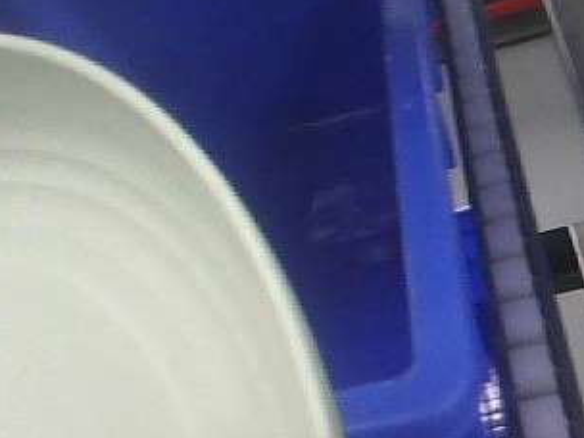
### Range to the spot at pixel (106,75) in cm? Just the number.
14.7

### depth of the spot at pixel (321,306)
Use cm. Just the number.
57.9

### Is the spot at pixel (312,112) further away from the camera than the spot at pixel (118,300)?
Yes

